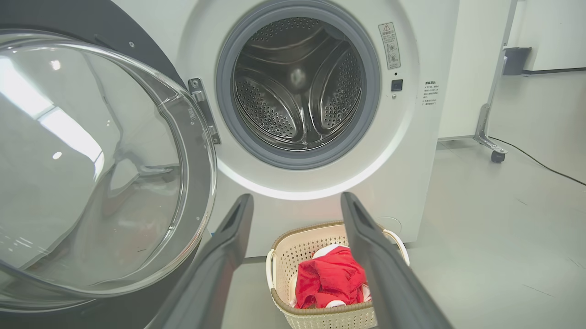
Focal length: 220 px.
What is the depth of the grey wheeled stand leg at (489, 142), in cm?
106.0
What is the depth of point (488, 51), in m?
0.903
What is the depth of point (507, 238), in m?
0.701
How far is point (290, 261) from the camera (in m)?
0.579
